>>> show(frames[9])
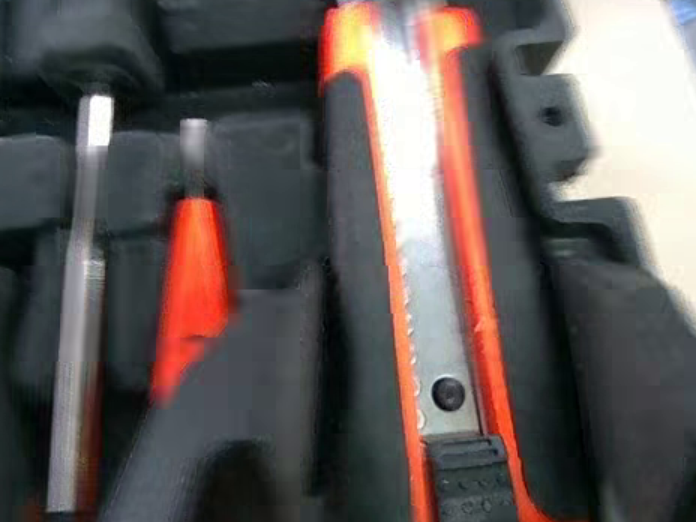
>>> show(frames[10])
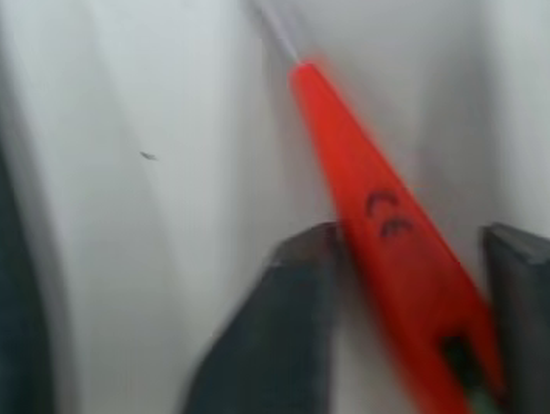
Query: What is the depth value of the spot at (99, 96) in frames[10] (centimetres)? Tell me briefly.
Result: The depth is 10.6 centimetres.
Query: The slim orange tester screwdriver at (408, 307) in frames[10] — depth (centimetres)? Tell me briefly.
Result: Looks like 9.0 centimetres.
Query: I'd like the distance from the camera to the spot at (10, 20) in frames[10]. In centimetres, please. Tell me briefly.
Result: Looks like 10.8 centimetres.
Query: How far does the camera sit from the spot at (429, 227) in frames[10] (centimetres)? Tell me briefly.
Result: It's roughly 9.4 centimetres from the lens.
